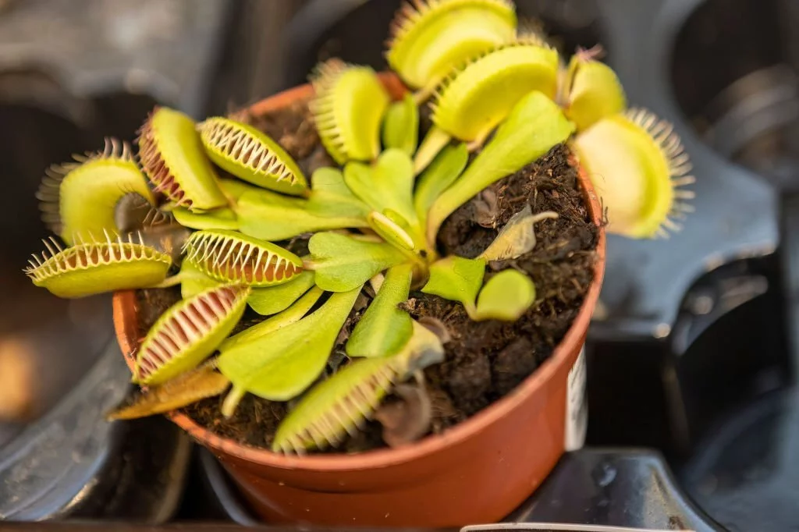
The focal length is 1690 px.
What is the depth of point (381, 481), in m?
0.287
